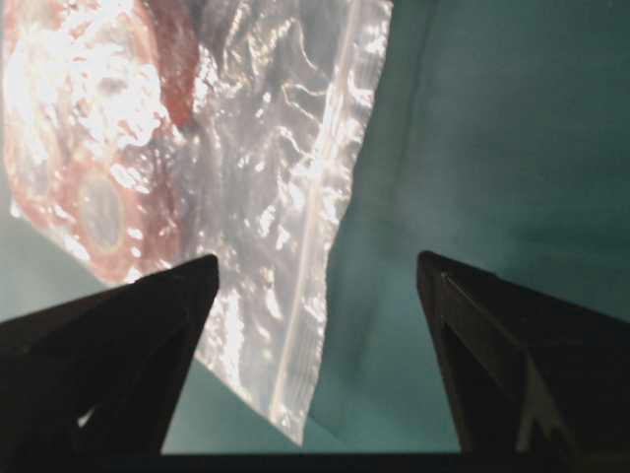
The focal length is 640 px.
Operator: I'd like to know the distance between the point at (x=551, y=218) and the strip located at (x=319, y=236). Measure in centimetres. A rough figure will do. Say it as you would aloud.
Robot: Seven centimetres.
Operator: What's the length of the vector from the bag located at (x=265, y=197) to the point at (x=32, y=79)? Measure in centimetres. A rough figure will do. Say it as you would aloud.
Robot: Sixteen centimetres.
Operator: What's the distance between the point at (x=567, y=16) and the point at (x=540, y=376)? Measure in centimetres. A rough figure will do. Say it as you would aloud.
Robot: Nine centimetres.
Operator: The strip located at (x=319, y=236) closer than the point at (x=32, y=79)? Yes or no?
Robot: Yes.
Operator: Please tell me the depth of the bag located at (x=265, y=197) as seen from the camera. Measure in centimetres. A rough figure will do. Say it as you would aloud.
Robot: Twenty-two centimetres.
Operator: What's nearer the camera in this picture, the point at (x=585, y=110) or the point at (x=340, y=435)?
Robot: The point at (x=585, y=110).
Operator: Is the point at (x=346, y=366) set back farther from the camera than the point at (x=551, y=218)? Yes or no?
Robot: Yes.
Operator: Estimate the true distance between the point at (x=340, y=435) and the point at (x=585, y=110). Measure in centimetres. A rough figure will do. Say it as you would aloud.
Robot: Thirteen centimetres.
